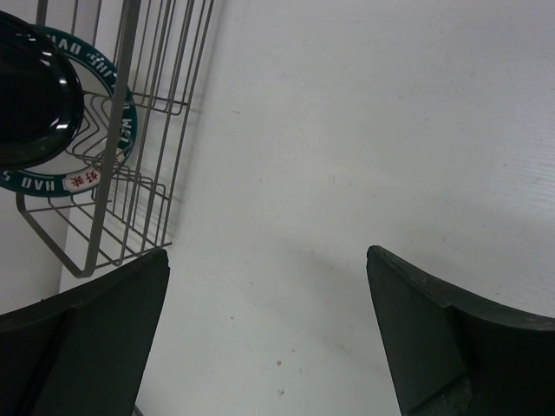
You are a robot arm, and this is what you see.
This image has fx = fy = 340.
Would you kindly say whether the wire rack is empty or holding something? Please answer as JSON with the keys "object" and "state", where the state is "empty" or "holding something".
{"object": "wire rack", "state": "holding something"}

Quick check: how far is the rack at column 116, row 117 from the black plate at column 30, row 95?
13.6 cm

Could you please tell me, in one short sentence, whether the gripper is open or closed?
The gripper is open.

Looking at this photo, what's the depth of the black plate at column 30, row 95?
35.2 cm

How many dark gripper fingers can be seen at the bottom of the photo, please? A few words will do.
Two gripper fingers.

